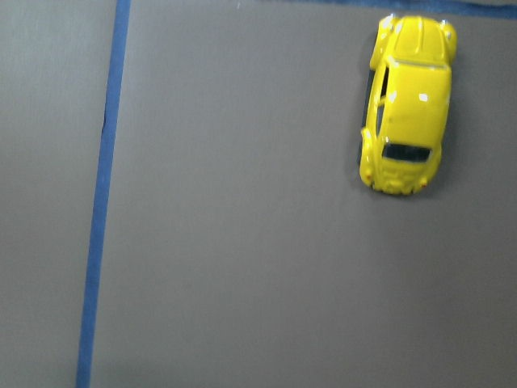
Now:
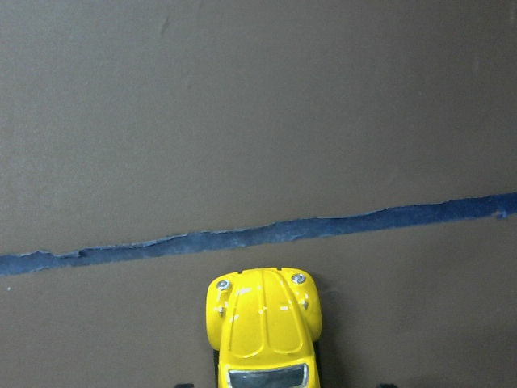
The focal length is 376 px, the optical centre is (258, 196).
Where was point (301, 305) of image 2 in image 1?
[446, 35]
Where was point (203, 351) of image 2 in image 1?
[361, 76]
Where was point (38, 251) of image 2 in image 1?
out of view
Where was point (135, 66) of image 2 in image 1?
out of view
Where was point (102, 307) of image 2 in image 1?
[297, 31]
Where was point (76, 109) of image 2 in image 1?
out of view
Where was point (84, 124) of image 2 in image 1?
out of view
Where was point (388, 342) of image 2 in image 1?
[491, 95]
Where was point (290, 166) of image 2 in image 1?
out of view
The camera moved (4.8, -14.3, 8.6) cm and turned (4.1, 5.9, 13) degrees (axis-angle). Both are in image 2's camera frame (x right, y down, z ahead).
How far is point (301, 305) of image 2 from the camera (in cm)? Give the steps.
In image 1: (446, 35)
Lens distortion: small
With the camera's turn undone = (446, 35) rotated by (-4.1, -5.9, -13) degrees = (361, 40)
Parallax in y = 40 − 305 = -265 px
Pixels from centre = 40 − 196 = -156 px
Depth = (focal length × move down − pixels from centre × move ahead) ÷ parallax = (376 × (-14.3) − (-156) × 8.6) ÷ (-265) = (-5376.8 − (-1341.6)) ÷ (-265) = -4035.2 ÷ (-265) = 15.2 cm
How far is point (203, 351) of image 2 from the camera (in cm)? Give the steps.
In image 1: (361, 76)
Lens distortion: small
With the camera's turn undone = (361, 76) rotated by (-4.1, -5.9, -13) degrees = (294, 92)
Parallax in y = 92 − 351 = -259 px
Pixels from centre = 92 − 196 = -104 px
Depth = (focal length × move down − pixels from centre × move ahead) ÷ parallax = (376 × (-14.3) − (-104) × 8.6) ÷ (-259) = (-5376.8 − (-894.4)) ÷ (-259) = -4482.4 ÷ (-259) = 17.3 cm
